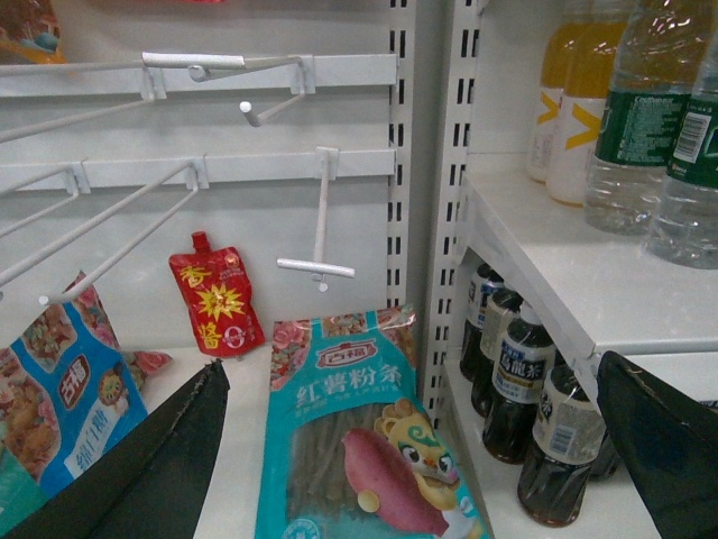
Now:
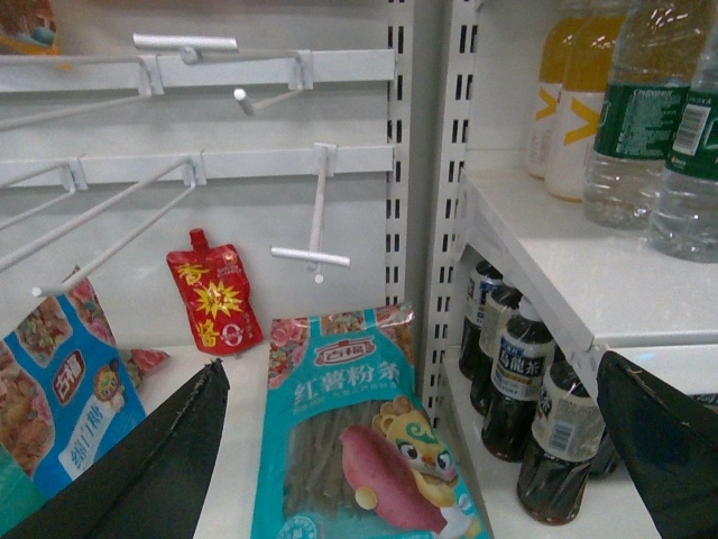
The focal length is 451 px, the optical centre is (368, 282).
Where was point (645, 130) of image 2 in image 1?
[646, 137]
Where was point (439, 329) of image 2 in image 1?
[440, 331]
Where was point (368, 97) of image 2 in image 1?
[370, 100]
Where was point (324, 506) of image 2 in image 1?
[327, 509]
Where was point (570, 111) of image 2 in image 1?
[571, 116]
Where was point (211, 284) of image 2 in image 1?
[213, 287]
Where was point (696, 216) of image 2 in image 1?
[696, 222]
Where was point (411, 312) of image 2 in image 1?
[412, 314]
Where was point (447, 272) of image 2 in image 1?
[448, 274]
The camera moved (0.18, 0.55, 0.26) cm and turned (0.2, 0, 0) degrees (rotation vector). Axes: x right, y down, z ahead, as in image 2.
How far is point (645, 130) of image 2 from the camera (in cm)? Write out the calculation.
Match in image 1: (646, 137)
Lens distortion: small
With the camera's turn undone = (646, 137) rotated by (-0.2, 0, 0) degrees = (646, 139)
Disparity in y = 139 − 130 = 9 px, too small to triangulate
Depth by eye ≈ 33.9 cm
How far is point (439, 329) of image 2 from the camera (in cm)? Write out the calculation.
Match in image 1: (440, 331)
Lens distortion: small
With the camera's turn undone = (440, 331) rotated by (-0.2, 0, 0) degrees = (440, 333)
Disparity in y = 333 − 329 = 4 px, too small to triangulate
Depth by eye ≈ 68.1 cm
